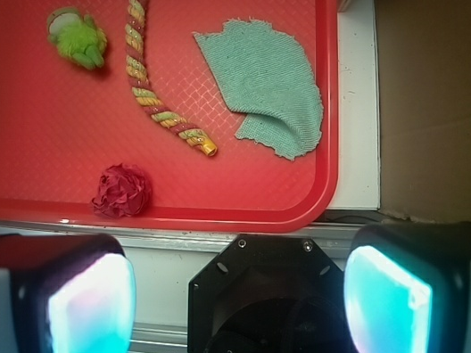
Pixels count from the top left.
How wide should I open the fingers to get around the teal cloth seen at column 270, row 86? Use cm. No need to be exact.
9 centimeters
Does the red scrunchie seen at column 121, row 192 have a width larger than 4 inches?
no
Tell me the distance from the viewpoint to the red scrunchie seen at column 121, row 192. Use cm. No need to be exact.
25 centimeters
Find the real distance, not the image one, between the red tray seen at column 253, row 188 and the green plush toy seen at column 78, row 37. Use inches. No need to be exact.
9 inches
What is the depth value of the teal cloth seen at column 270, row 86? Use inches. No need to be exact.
11 inches
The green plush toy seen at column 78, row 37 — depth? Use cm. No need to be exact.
27 centimeters
